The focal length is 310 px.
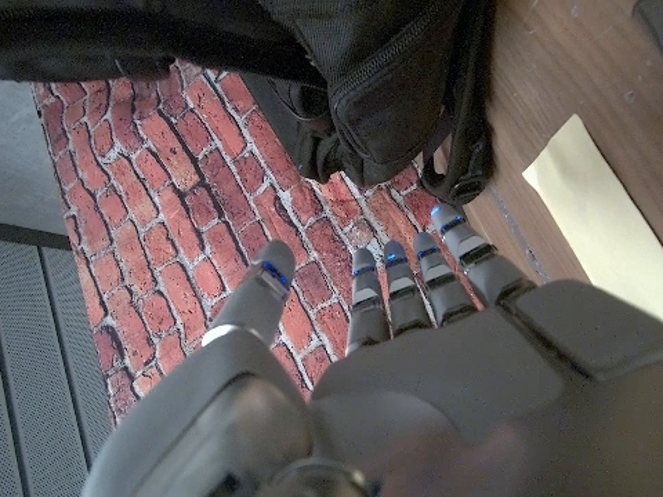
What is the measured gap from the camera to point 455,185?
11.11 inches

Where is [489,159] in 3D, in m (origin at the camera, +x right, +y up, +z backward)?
(0.156, 0.080, -0.286)

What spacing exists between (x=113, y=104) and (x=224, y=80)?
0.336m

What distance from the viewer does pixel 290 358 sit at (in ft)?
2.113

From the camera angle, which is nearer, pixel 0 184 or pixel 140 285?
pixel 140 285

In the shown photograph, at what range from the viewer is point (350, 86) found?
163 mm

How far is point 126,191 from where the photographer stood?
0.818 meters

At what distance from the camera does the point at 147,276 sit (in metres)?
0.769

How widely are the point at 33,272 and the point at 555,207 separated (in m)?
1.953

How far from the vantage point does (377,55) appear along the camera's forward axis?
152 mm

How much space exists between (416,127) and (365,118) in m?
0.045

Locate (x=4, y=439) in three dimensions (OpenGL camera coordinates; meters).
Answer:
(-1.115, -0.610, -1.188)

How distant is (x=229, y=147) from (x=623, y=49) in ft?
2.416

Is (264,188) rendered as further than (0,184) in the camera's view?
No

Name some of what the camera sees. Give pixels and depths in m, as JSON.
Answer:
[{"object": "sticky note", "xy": [622, 236], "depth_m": 0.162}]

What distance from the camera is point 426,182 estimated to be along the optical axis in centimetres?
36.8

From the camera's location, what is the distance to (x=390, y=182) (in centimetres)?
64.0

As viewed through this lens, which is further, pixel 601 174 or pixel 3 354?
pixel 3 354
